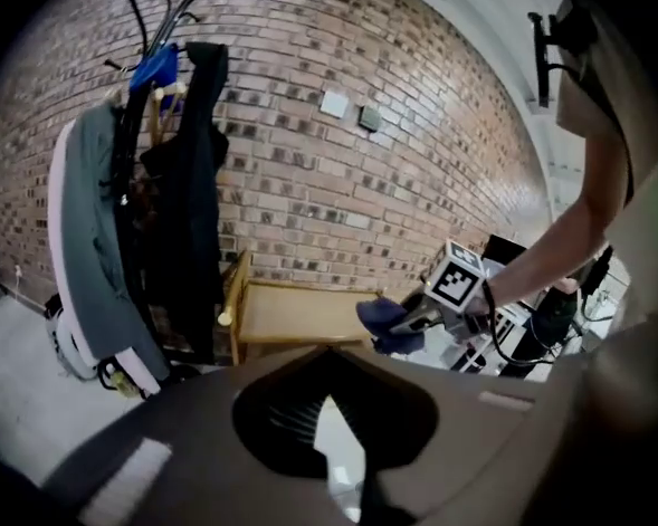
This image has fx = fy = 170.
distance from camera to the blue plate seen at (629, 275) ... Not in the image
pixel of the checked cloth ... No checked cloth visible
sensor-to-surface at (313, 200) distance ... 25.3 inches
